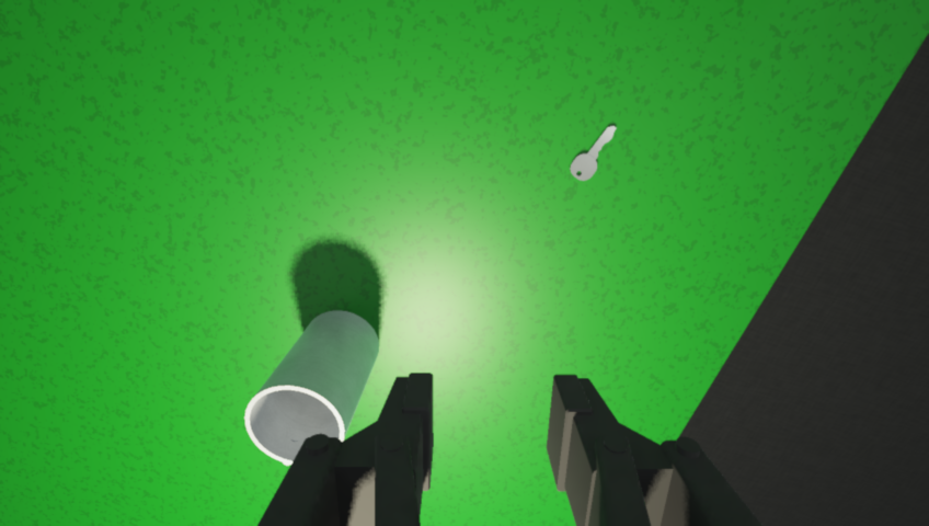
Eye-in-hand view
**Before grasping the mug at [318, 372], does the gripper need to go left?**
Yes

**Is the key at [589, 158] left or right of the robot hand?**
right

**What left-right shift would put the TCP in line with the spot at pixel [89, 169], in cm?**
left 30.9

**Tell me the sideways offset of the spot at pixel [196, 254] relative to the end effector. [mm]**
left 237

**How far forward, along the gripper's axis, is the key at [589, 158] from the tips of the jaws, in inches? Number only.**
9.2

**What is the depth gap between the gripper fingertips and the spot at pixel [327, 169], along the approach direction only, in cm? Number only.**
24.8

